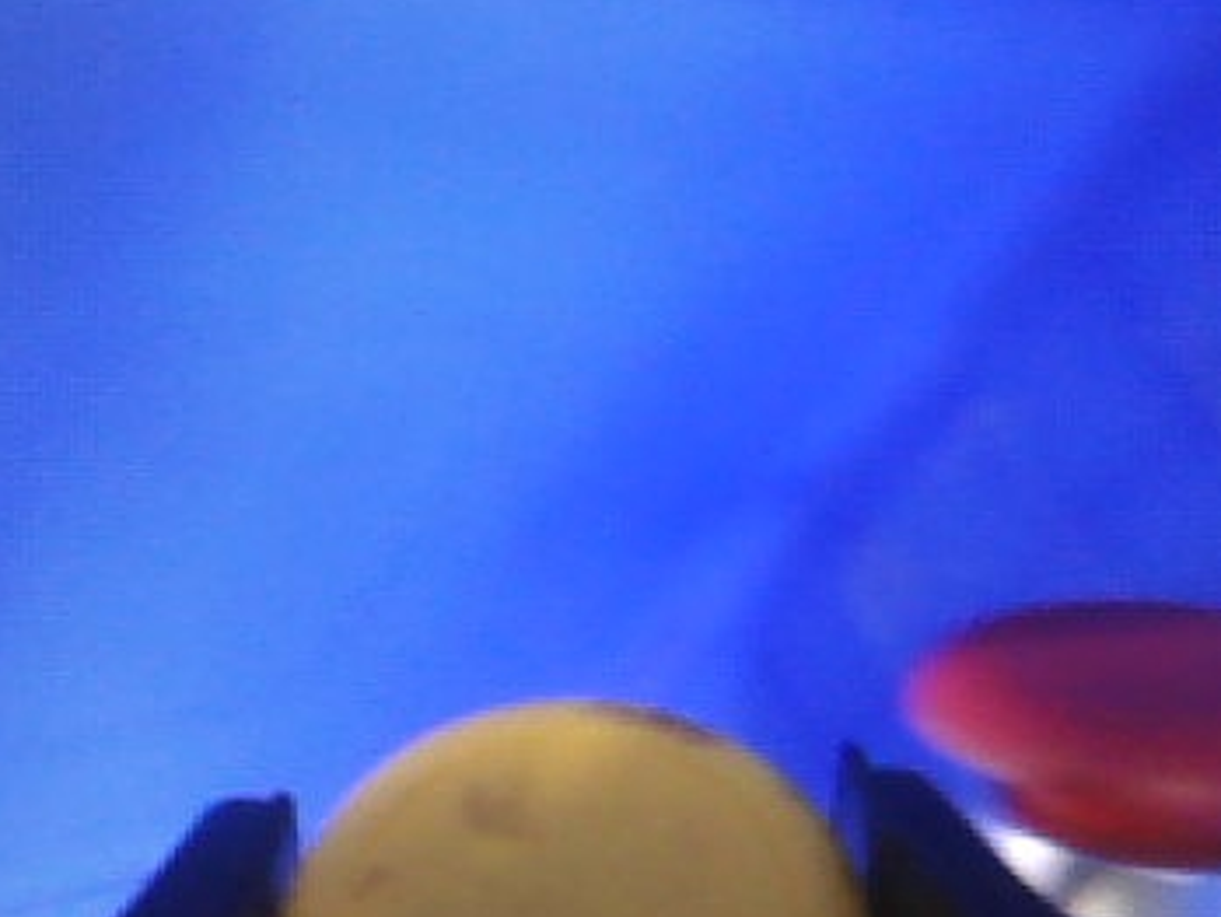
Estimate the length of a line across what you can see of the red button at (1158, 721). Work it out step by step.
True size ≈ 2.3 cm
Opposite edges: (1158, 603), (1158, 862)
Size in the image = 862 − 603 = 259 px
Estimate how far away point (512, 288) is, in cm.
14.9
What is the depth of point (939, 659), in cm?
15.4
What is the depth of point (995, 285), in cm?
18.1
